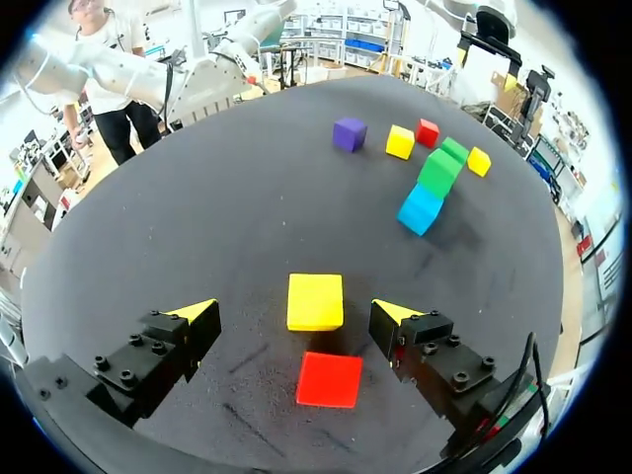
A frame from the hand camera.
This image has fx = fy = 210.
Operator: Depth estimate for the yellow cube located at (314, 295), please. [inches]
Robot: 4.3 inches from the camera.
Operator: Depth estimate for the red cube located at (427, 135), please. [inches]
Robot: 9.8 inches from the camera.
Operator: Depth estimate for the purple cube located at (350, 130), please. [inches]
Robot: 8.4 inches from the camera.
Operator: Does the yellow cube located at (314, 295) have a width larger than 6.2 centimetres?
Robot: Nope.
